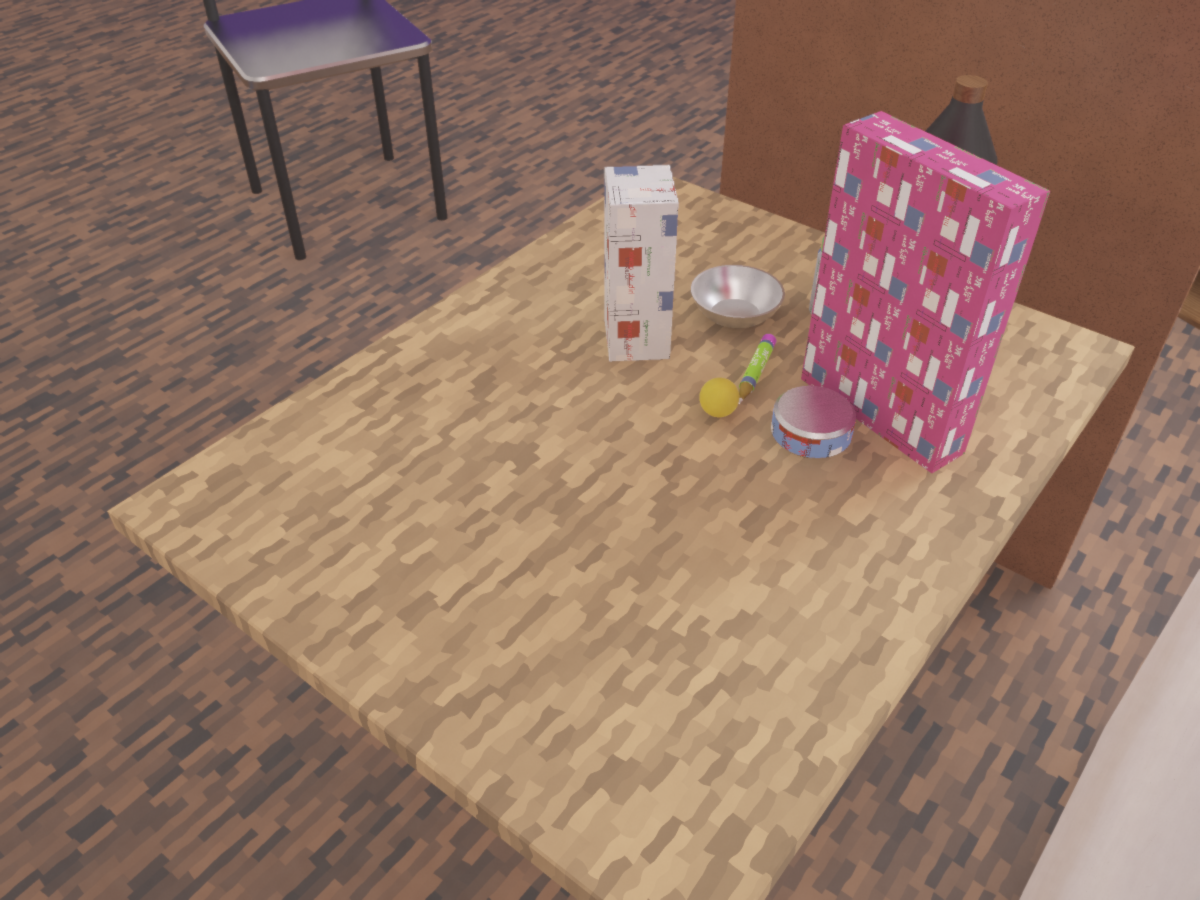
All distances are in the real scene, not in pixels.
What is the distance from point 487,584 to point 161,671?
37.76 inches

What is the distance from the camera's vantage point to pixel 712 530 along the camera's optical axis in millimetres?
998

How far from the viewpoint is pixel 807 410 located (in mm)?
1075

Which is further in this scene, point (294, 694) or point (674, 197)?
point (294, 694)

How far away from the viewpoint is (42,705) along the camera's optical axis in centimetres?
161.3

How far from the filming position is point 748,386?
1137mm

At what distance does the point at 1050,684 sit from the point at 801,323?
2.646 feet

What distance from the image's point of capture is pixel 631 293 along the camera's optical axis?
1130 millimetres

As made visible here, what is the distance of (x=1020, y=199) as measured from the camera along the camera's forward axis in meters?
0.859

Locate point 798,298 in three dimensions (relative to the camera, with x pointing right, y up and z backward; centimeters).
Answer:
(24.7, 18.9, -128.6)

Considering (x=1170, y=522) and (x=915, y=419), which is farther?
(x=1170, y=522)

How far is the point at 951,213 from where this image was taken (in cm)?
90.0

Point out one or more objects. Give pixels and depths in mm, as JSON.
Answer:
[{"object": "box", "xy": [917, 283], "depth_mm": 966}, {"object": "ball", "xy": [719, 397], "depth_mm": 1090}]

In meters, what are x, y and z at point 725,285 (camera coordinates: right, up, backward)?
(0.156, 0.204, -1.279)

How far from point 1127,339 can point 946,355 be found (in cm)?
63.6

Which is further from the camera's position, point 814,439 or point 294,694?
point 294,694

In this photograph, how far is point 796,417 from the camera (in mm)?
1067

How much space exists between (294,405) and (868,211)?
0.637 meters
